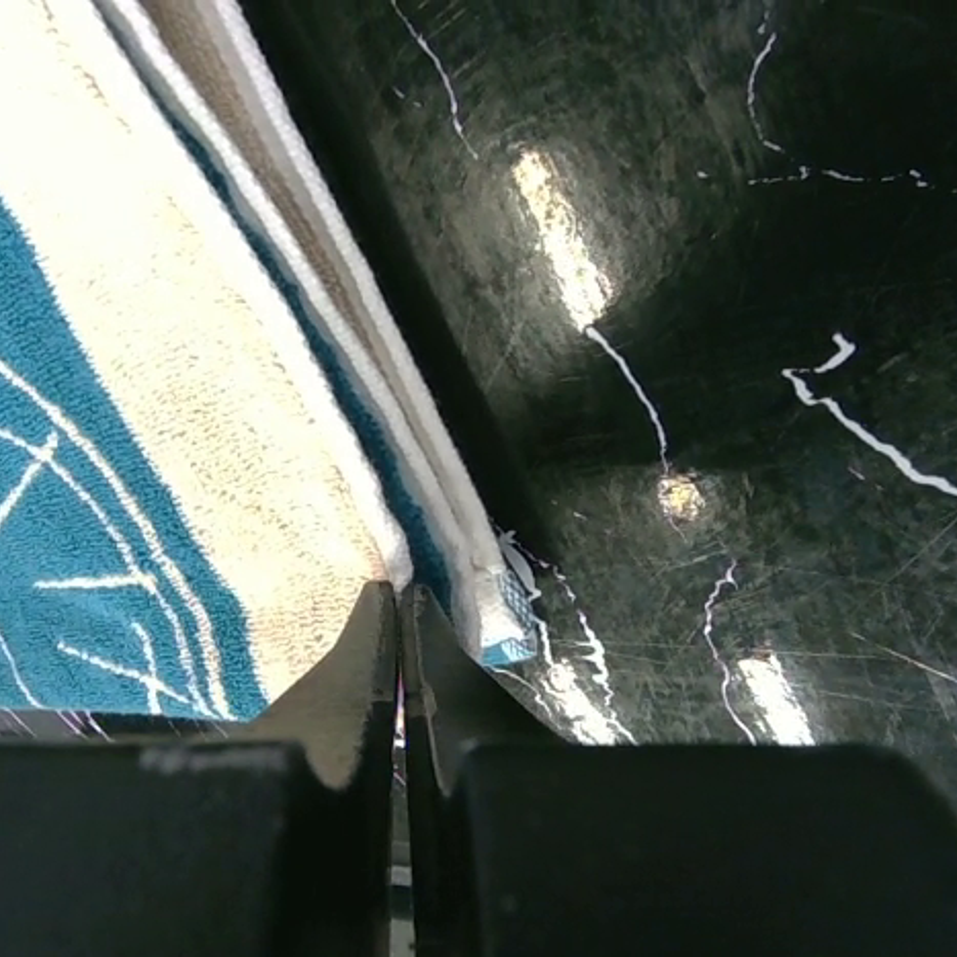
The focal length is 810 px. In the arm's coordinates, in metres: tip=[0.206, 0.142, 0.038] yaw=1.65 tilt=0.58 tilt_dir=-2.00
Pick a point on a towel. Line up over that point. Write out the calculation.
Towel: at (85, 455)
Where the gripper would land: (421, 579)
Gap right in the image ≈ -0.083 m
Gap up in the image ≈ 0.008 m
Image right, in the arm's axes = (cos(yaw), sin(yaw)) = (cos(1.65), sin(1.65)) = (-0.079, 0.997)
Image up, in the arm's axes = (-sin(yaw), cos(yaw)) = (-0.997, -0.079)
Move = gap right × image right + gap up × image up = -0.083 × (-0.079, 0.997) + 0.008 × (-0.997, -0.079) = (-0.001, -0.083) m
New position = tip + move = (0.206, 0.142) + (-0.001, -0.083) = (0.205, 0.059) m
Length of the move = √((-0.001)² + (-0.083)²) = 0.083 m
Lined up before the move (within 0.02 m)? 0.083 ≥ 0.02, so no
